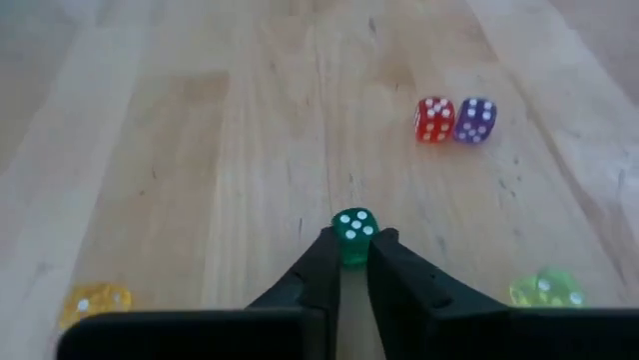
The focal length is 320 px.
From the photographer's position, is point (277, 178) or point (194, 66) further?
point (194, 66)

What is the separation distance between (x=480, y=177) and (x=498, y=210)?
0.58 inches

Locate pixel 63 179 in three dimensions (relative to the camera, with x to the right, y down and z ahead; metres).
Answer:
(-0.109, -0.002, 0.135)

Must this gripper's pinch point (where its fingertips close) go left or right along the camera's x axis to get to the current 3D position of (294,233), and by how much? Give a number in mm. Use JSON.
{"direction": "left", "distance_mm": 20}

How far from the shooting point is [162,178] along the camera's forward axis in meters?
0.133

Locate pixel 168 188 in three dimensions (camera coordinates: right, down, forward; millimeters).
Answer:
(-62, 2, 130)

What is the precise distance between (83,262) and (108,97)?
86 millimetres

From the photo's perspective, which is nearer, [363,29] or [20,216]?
[20,216]

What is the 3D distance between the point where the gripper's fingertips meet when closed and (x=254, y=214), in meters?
0.039

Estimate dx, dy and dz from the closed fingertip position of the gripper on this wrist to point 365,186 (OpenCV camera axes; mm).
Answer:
(7, -18, 17)

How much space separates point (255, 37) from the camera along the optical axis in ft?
0.585

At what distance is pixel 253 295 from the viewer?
0.351ft

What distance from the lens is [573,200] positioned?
4.69 inches

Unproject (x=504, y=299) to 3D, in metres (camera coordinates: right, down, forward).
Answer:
(0.058, 0.037, 0.103)

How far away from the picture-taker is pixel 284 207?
0.123m

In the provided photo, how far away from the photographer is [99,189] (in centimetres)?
13.1

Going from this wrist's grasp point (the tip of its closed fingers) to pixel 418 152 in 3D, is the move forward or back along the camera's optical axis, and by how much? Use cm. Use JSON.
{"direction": "forward", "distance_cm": 2.4}

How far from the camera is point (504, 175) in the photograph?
126mm

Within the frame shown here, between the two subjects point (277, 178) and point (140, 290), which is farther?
point (277, 178)

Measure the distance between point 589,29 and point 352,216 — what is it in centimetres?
17.2

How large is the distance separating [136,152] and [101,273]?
5.3cm

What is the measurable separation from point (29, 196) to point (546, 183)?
0.677 feet

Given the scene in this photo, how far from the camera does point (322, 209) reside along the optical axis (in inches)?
4.81

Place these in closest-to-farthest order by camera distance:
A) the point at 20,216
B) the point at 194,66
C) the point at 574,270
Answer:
the point at 574,270 → the point at 20,216 → the point at 194,66

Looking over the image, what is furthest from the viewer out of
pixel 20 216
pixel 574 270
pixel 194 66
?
pixel 194 66

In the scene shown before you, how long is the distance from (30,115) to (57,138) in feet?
0.082

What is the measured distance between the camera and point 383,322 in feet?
0.280
